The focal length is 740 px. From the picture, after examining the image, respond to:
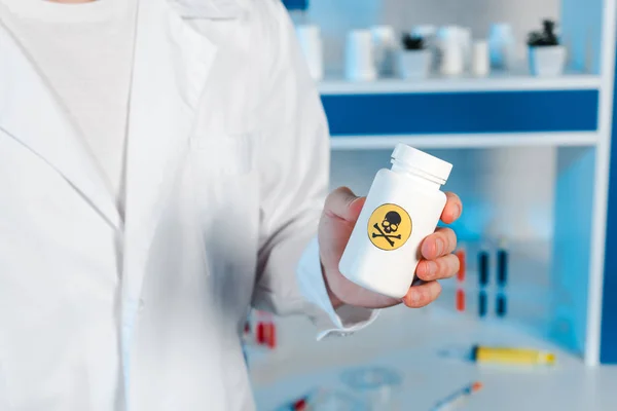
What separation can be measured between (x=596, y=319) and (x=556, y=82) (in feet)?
1.84

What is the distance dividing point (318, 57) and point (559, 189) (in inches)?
30.7

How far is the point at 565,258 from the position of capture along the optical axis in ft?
6.60

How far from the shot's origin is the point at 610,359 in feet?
5.73

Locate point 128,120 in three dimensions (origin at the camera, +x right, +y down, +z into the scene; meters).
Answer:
(-0.22, -0.10, 0.90)

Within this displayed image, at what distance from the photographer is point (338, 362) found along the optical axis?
172 cm

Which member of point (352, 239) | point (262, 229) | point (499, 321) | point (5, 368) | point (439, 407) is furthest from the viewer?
point (499, 321)

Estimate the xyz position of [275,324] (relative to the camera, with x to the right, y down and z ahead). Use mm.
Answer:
(-86, 304, 1907)

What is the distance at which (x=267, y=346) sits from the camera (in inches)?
72.2

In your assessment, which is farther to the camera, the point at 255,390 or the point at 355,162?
the point at 355,162

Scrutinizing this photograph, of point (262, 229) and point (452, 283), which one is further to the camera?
point (452, 283)

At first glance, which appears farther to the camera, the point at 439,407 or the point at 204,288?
the point at 439,407

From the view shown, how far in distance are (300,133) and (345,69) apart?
96cm

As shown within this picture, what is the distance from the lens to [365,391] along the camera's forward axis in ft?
5.24

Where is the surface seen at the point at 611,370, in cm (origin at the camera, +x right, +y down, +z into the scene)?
(70, 38, 172)

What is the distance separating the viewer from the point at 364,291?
824mm

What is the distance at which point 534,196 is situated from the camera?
2.16 metres

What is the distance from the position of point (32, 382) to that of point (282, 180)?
1.33 feet

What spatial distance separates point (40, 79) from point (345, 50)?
4.44 feet

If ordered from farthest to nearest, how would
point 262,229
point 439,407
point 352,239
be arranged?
1. point 439,407
2. point 262,229
3. point 352,239

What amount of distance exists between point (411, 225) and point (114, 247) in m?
0.38

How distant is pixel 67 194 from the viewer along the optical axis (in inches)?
33.0

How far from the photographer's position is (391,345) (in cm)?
180
